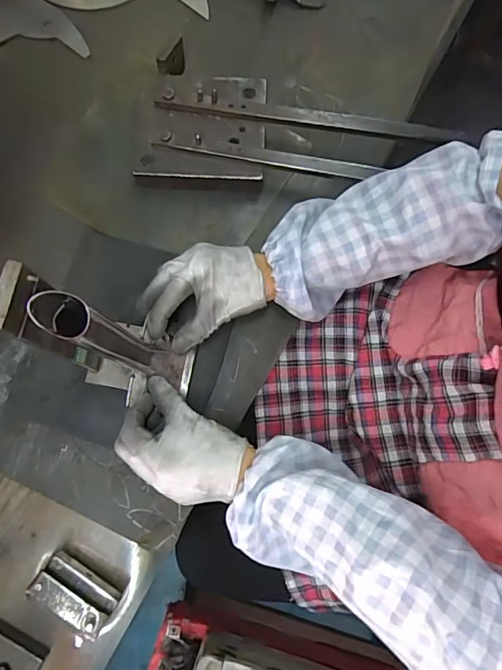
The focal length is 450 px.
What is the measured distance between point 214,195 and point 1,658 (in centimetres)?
48.2

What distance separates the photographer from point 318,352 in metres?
0.519

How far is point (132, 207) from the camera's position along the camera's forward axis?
19.38 inches

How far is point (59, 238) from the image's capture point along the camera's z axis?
19.09 inches

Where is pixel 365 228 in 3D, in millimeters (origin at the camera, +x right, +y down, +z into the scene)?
(104, -97, 412)

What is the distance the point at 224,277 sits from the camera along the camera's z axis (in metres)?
0.418

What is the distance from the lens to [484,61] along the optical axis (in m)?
1.295

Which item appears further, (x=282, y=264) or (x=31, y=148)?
(x=31, y=148)

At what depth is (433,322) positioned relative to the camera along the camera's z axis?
1.547ft

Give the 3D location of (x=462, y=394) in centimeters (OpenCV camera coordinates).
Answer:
(18.2, 5.1, 39.7)

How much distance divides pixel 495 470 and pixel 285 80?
0.477m

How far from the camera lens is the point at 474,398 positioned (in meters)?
0.390

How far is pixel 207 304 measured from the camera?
0.416 metres

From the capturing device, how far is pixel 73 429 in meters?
0.443

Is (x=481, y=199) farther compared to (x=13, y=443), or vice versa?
(x=13, y=443)

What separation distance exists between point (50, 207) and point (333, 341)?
347 mm

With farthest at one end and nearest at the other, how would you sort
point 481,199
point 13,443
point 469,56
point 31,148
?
point 469,56 > point 31,148 > point 13,443 > point 481,199

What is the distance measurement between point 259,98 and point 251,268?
206 millimetres

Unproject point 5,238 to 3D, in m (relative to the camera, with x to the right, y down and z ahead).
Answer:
(-0.265, -0.104, 0.480)

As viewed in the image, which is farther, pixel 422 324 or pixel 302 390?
pixel 302 390

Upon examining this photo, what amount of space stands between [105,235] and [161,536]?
0.314 metres

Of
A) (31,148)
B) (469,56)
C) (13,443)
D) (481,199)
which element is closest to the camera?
(481,199)

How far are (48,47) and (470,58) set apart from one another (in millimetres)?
1220
